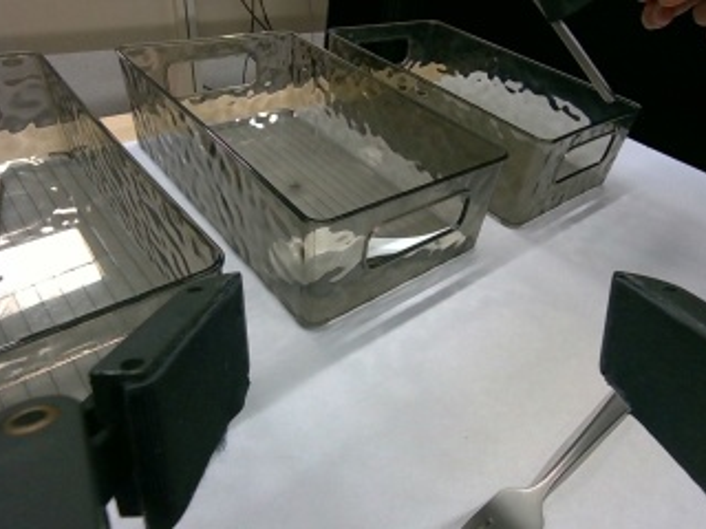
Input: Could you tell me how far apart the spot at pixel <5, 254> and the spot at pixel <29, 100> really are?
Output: Approximately 123mm
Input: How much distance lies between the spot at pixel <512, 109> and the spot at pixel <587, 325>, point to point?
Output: Approximately 278mm
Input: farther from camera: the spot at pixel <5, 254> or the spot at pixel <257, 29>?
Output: The spot at pixel <257, 29>
